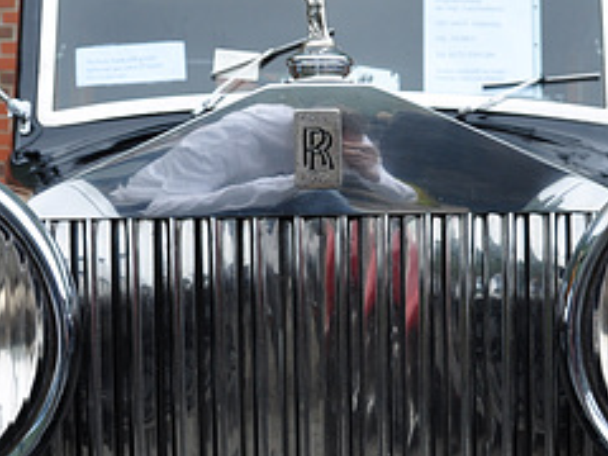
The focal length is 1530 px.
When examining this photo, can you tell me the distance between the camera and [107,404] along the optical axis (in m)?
1.71

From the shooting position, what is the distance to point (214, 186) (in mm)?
1695

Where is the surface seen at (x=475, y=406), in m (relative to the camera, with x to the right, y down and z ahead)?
(0.19, 0.20, 1.70)

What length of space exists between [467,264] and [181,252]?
32 cm

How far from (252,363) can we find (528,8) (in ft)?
5.05

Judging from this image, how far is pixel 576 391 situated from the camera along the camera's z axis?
158 cm

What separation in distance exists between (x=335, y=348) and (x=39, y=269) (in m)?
0.34

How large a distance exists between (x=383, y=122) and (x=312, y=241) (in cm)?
16

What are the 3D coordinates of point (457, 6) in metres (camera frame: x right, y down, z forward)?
(0.30, -0.44, 3.04)

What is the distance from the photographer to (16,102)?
9.25 ft

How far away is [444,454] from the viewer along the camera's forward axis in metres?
1.71

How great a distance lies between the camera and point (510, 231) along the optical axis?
1.70 m

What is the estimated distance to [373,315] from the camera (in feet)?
5.53

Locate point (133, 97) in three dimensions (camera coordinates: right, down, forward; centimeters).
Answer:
(-33, -25, 295)

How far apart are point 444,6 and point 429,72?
16 cm

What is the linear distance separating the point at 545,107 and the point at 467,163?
3.92 ft

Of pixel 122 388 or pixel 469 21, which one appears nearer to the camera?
pixel 122 388

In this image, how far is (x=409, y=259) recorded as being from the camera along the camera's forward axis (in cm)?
169

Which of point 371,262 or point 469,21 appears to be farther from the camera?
point 469,21

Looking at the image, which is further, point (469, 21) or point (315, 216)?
point (469, 21)

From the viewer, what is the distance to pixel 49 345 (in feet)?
5.17
